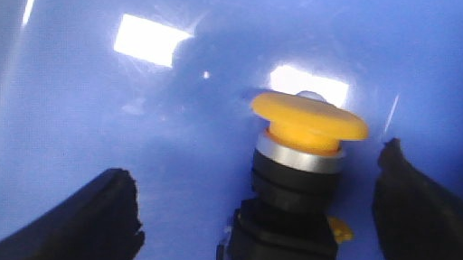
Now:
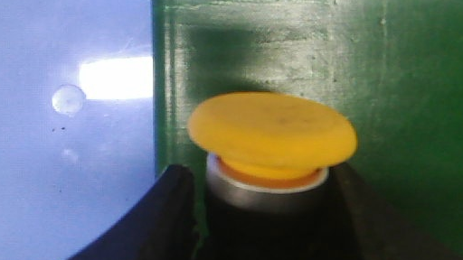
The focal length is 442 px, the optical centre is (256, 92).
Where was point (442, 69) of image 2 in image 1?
out of view
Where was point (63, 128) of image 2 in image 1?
hidden
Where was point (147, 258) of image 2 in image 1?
on the gripper
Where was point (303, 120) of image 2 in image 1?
moved
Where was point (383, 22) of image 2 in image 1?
out of view
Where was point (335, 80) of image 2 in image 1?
out of view
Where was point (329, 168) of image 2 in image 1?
on the gripper
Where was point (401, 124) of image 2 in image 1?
out of view
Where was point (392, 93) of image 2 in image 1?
out of view
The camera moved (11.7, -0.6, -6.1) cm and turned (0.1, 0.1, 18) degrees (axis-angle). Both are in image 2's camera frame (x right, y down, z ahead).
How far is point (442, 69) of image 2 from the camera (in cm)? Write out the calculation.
In image 1: out of view, so can't triangulate
Depth ≈ 17.4 cm
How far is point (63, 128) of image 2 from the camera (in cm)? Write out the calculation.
In image 1: hidden, so can't triangulate
Depth ≈ 22.9 cm
